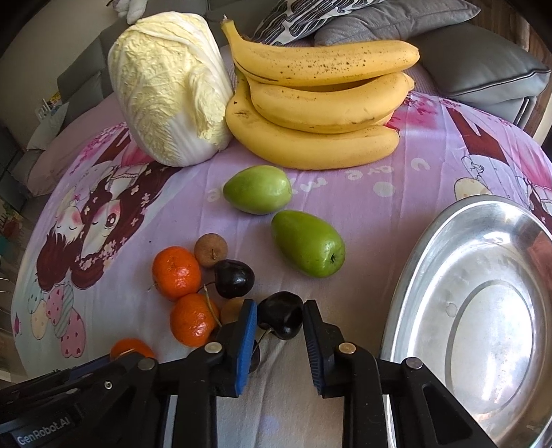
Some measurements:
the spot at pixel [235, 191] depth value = 0.170 m
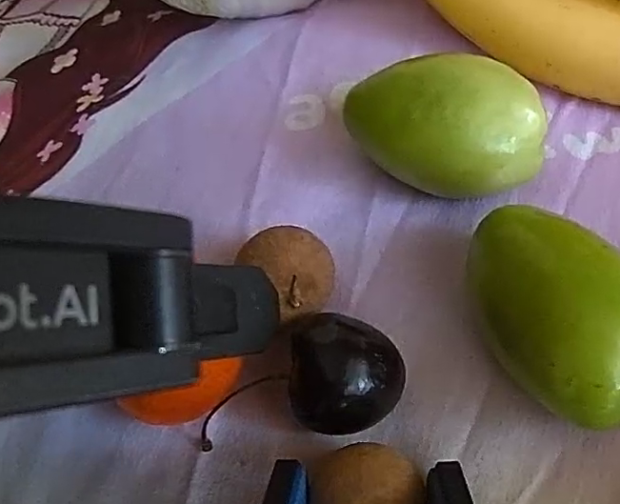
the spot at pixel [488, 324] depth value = 0.122 m
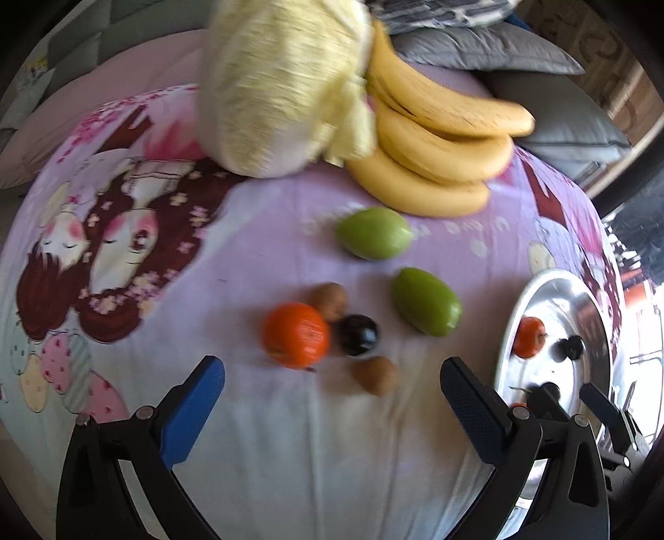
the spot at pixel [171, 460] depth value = 0.051 m
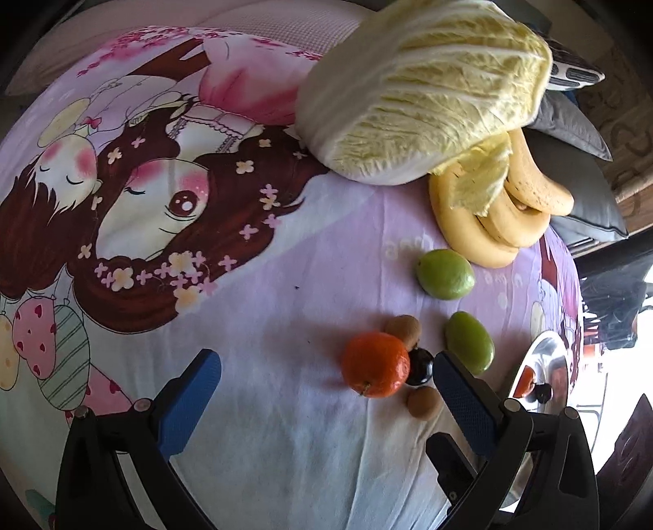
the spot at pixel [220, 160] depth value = 0.151 m
